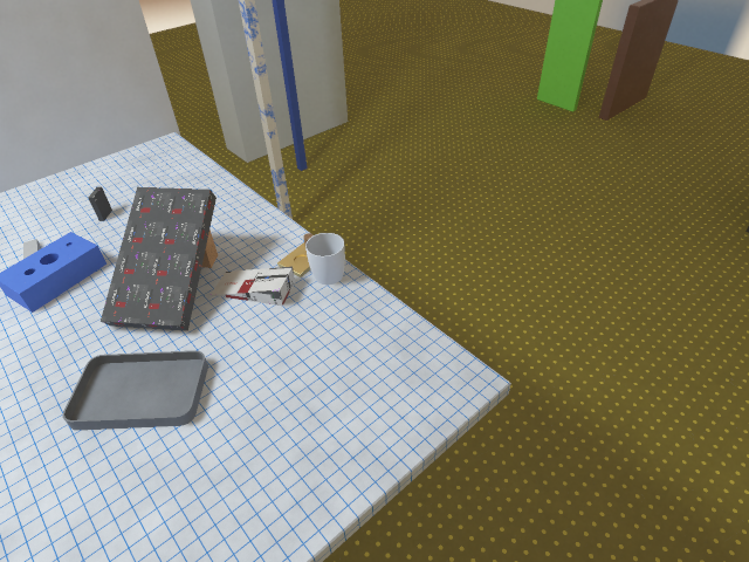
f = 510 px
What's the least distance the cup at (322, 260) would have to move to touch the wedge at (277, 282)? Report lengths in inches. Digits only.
1.1

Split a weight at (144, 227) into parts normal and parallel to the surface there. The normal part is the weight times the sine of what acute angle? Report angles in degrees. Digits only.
63

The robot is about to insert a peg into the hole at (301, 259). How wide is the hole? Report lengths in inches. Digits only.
1.1

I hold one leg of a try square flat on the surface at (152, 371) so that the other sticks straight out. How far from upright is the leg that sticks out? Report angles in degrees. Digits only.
0

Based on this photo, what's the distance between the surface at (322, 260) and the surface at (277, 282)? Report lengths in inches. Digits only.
3.3

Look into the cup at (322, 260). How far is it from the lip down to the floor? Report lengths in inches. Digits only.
2.5

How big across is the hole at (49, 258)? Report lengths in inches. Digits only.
1.2

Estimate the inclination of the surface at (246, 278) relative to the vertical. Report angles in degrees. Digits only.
75

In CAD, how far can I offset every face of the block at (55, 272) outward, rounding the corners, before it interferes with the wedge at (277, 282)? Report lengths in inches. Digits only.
9.0

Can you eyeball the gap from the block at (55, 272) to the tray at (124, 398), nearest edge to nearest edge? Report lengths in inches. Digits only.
7.8

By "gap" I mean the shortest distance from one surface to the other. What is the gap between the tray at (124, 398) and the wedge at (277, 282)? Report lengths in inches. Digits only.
5.2

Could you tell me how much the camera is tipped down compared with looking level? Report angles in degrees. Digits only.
42

